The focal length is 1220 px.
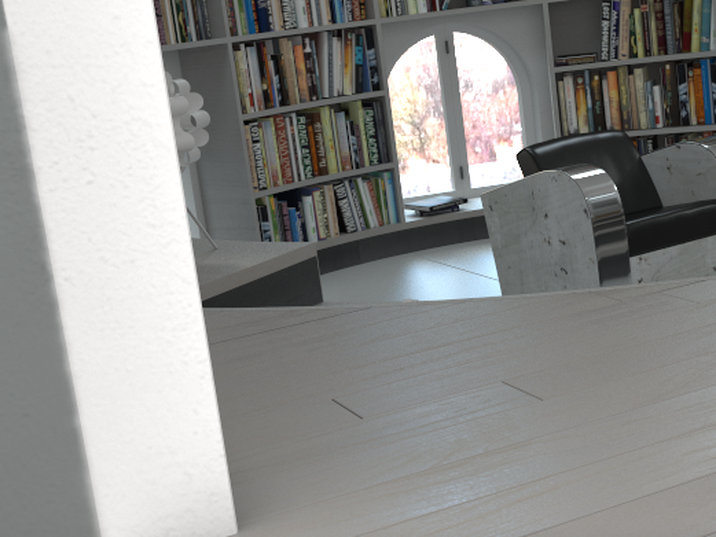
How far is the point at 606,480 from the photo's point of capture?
1505 mm

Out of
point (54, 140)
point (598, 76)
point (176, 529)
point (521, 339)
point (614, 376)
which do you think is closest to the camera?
point (54, 140)

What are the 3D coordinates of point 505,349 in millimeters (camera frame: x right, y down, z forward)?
(258, 142, 2128)

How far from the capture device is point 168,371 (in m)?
1.45

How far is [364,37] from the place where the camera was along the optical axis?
648cm

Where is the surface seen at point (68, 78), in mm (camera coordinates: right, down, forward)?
(-318, -209, 1358)

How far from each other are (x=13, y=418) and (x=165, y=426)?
0.57 ft

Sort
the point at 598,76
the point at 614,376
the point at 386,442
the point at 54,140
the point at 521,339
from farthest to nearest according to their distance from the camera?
the point at 598,76
the point at 521,339
the point at 614,376
the point at 386,442
the point at 54,140

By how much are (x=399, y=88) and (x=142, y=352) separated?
31.9 metres

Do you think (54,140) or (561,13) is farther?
(561,13)

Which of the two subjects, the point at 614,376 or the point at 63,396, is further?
the point at 614,376

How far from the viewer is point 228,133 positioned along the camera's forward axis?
19.8ft

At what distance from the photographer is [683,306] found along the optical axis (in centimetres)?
224

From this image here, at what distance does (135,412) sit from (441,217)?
5.36 meters

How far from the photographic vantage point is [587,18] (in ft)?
22.4

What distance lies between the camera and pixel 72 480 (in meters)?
1.42

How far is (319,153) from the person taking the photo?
252 inches

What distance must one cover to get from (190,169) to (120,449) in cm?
486

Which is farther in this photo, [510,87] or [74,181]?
[510,87]

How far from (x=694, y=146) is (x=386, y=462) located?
3.40m

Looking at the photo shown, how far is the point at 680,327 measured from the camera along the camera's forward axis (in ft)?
6.93

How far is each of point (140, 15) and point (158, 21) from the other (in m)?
4.36

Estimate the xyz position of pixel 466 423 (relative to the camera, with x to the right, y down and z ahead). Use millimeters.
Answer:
(159, 227, 1781)
